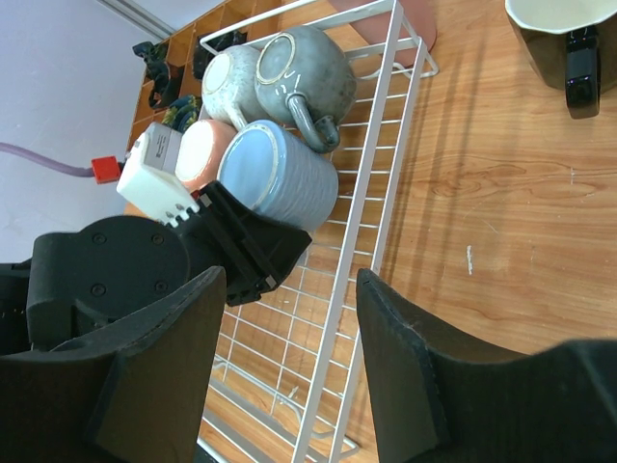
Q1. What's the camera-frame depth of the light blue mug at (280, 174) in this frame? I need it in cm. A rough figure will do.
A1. 33 cm

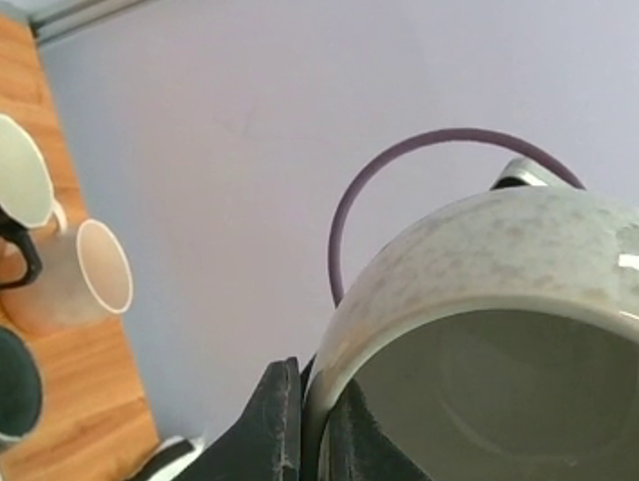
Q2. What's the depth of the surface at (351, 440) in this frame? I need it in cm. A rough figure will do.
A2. 10 cm

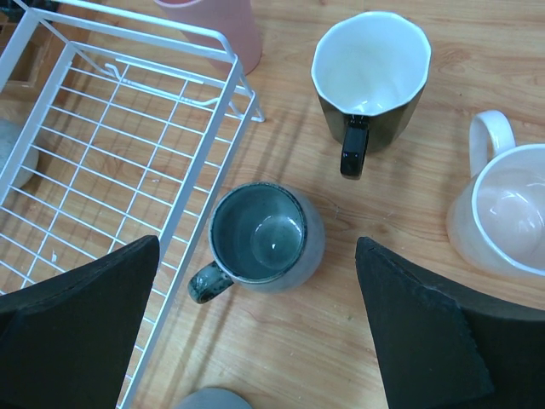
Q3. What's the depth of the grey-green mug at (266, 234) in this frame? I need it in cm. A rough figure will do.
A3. 34 cm

